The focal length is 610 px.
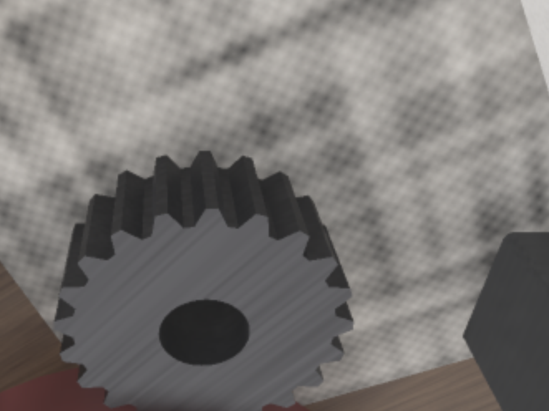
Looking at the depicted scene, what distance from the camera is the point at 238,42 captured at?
0.286 feet

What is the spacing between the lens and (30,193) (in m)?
0.09

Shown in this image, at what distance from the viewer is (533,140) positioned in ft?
0.34

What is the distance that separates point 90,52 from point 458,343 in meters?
0.09

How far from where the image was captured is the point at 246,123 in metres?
0.09

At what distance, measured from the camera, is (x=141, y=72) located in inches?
3.42

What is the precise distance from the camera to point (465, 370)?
0.13 m

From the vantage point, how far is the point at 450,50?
93 millimetres

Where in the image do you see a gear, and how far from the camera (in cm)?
(201, 264), 8.6 cm

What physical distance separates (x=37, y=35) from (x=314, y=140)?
0.04m

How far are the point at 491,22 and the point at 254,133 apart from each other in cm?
3.6

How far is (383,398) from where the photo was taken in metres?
0.13

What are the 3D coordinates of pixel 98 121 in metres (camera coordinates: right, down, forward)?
(-0.026, -0.013, 0.090)

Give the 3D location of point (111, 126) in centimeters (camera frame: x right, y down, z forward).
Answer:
(-2.5, -1.2, 9.1)
